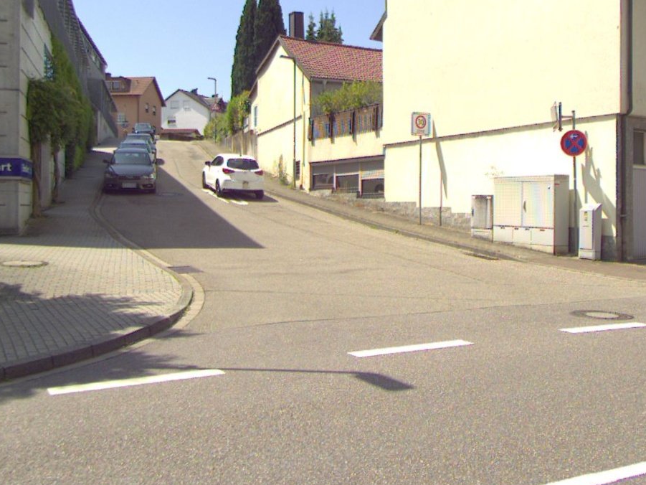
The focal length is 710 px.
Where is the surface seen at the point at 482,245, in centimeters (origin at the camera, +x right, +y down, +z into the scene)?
(380, 5, 1688)

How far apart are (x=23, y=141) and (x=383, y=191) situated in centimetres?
1125

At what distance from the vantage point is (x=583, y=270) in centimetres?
1409

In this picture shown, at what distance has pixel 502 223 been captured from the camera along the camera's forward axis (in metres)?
17.7

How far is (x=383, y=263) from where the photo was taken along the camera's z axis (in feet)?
44.4

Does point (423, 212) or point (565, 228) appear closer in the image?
point (565, 228)

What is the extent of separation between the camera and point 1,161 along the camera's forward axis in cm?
1559

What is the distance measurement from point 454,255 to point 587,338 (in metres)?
7.73

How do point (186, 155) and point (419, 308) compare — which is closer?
point (419, 308)

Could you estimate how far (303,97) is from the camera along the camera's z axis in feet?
90.7

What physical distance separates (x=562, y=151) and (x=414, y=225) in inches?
192

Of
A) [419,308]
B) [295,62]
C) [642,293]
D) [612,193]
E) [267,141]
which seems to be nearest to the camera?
[419,308]

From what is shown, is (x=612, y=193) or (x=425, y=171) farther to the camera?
(x=425, y=171)

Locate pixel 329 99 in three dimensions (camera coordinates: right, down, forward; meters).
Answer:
(0.22, -5.07, 25.75)

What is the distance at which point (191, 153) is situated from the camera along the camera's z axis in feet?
141

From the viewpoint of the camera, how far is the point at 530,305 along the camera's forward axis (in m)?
10.2

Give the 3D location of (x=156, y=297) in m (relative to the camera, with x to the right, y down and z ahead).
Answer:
(-2.32, 0.72, 9.86)

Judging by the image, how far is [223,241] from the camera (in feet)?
51.5

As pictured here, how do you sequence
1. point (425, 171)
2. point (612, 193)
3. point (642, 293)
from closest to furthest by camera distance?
point (642, 293) < point (612, 193) < point (425, 171)

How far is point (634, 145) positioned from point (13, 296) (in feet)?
46.0

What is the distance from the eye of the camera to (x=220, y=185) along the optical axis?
24241 millimetres

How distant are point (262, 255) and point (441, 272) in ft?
11.7

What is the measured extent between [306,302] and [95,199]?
14343 millimetres
